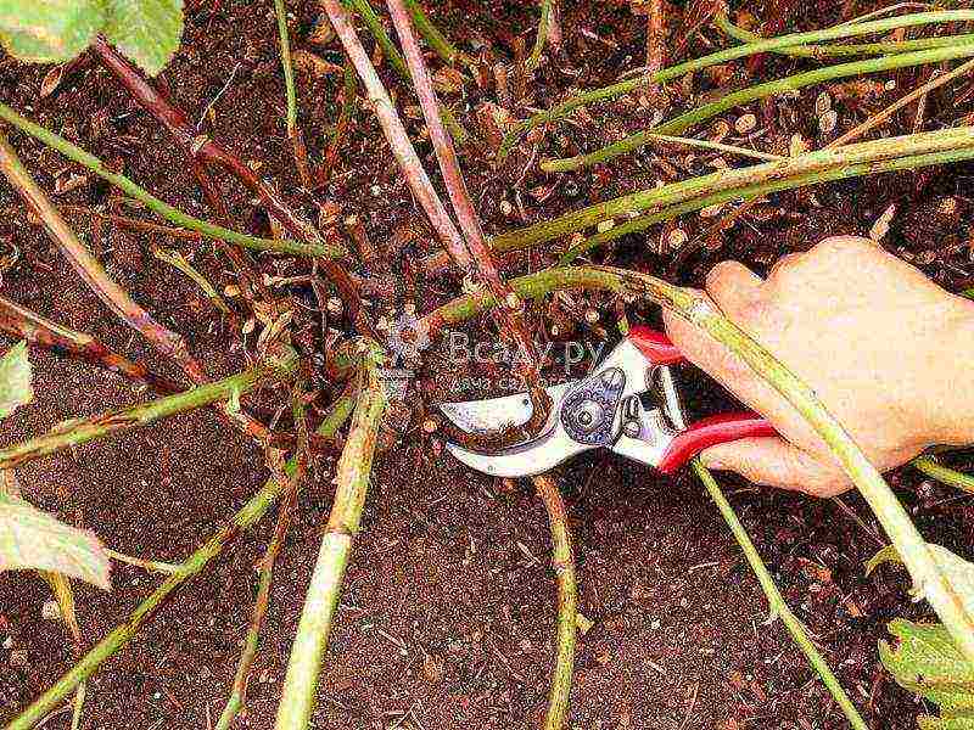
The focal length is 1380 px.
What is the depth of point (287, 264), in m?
0.682
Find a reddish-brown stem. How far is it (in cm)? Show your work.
Location: (229, 164)
Opposite edges: (95, 43), (373, 332)
Span in pixels = sqrt((373 - 95)^2 + (332 - 43)^2) = 401 px
Physical span: about 16.4 cm
Distance from the camera = focal length * physical span / span in pixels = 1380 * 16.4 / 401 = 56.4 cm
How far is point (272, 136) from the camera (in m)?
0.689
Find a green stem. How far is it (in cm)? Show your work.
Location: (524, 291)
Opposite edges: (421, 320), (616, 276)
Span in pixels = sqrt((616 - 421)^2 + (320 - 276)^2) = 200 px
Physical span: about 8.5 cm
Distance from the camera = focal length * physical span / span in pixels = 1380 * 8.5 / 200 = 58.6 cm
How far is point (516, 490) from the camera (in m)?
0.680
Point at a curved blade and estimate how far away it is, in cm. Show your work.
Location: (524, 455)
Opposite edges: (457, 459), (594, 447)
Span in pixels = sqrt((594 - 457)^2 + (459 - 447)^2) = 138 px
Physical span: about 6.4 cm
Distance from the camera = focal length * physical span / span in pixels = 1380 * 6.4 / 138 = 64.0 cm
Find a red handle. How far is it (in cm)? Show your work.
Location: (712, 437)
Opposite edges: (660, 460), (763, 419)
Span in pixels = sqrt((763 - 660)^2 + (460 - 419)^2) = 111 px
Physical span: about 5.0 cm
Distance from the camera = focal length * physical span / span in pixels = 1380 * 5.0 / 111 = 62.2 cm
